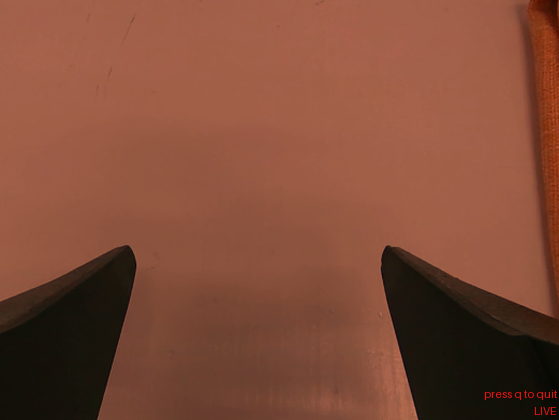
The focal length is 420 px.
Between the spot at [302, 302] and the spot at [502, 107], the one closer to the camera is the spot at [302, 302].
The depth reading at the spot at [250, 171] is 21 cm.
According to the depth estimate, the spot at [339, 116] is 23 cm from the camera.
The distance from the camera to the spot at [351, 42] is 24 cm.
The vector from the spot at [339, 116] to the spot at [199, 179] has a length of 8 cm.
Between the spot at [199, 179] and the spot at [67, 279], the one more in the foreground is the spot at [67, 279].
